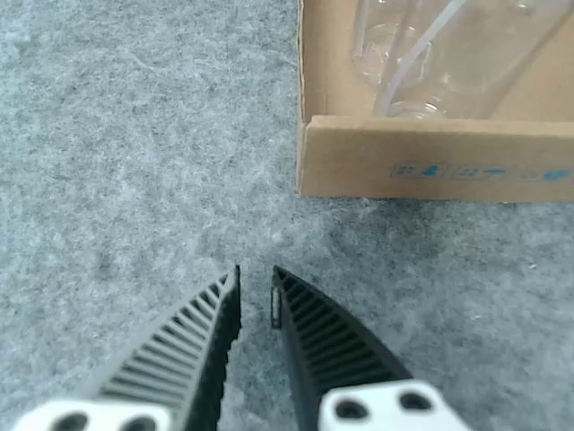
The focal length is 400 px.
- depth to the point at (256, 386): 150 mm
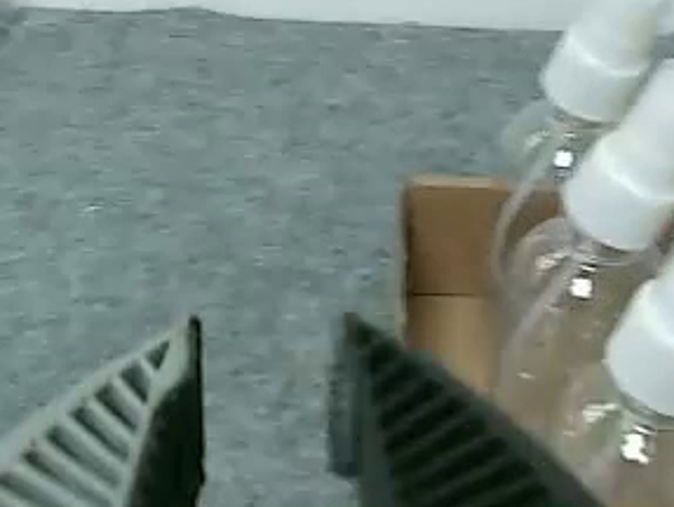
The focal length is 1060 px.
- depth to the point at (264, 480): 302 mm
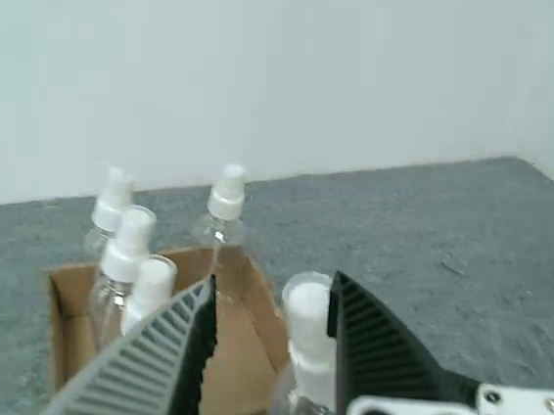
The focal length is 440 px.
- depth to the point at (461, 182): 695 mm
